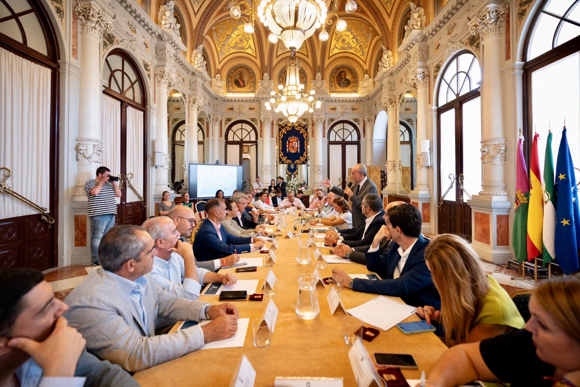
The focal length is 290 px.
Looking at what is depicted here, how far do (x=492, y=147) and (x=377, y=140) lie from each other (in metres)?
8.19

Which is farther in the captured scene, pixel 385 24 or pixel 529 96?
pixel 385 24

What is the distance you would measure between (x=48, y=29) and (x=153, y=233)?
4689 millimetres

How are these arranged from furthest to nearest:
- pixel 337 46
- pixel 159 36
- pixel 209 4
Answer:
pixel 337 46, pixel 209 4, pixel 159 36

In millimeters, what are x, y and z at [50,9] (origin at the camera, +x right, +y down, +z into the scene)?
(-3598, -2768, 4430)

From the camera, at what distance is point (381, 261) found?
7.72 ft

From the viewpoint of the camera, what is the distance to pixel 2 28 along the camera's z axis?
3.88m

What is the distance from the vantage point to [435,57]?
7434mm

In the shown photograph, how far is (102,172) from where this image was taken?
15.6 feet

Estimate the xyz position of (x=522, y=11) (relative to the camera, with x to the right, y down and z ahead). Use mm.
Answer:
(3695, -2894, 4676)

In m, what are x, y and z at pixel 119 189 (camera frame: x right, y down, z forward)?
(-2.95, -0.07, 5.10)

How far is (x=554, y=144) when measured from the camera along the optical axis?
440 cm

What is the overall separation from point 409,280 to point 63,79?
228 inches

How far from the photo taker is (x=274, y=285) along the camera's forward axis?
190 cm

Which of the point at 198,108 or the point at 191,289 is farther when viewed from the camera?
the point at 198,108

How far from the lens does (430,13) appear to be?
24.6ft

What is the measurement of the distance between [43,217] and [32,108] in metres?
1.63

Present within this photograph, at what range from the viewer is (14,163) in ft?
13.5

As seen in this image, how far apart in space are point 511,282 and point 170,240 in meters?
4.48

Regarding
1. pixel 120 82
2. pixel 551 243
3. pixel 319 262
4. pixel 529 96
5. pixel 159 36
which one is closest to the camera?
pixel 319 262

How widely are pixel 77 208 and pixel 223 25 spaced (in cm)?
974

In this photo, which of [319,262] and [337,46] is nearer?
[319,262]

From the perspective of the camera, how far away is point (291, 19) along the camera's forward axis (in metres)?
4.09
